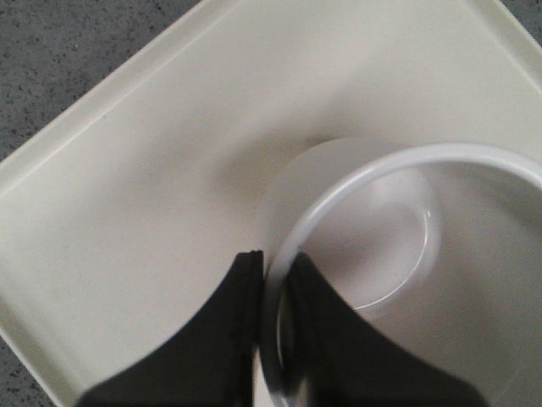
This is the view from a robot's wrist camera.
how far the spot at <235, 264> from the spot at <83, 261>
In mm, please. Just the number.
Answer:
141
Is the distance from the camera to the spot at <185, 182> smaller than the distance from the camera to the spot at <235, 264>? Return a boolean.
Answer:
false
Please report the distance between the lens and the spot at <152, 305>. In mm, please. Just the number.
Answer:
218
Camera-to-spot at <133, 103> range? In mm, please. Just the number.
Answer:
223
What's the distance from my viewpoint to the spot at <83, 261>? In mm, please. Just the number.
Answer:
218
Give me the depth of the spot at <26, 253>. In mm, please. Just the number.
Answer:
218
